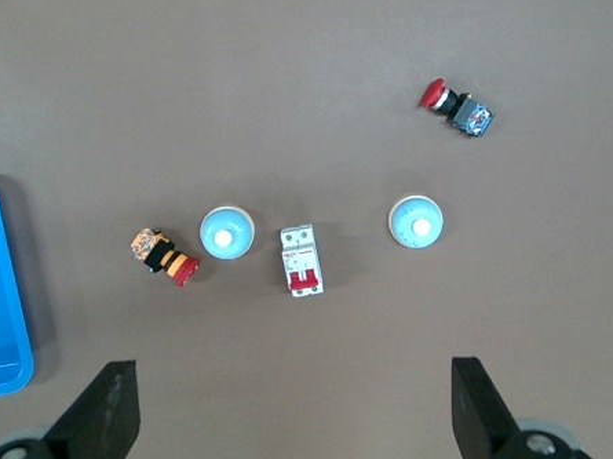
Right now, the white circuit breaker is forty-four centimetres from the gripper tips.
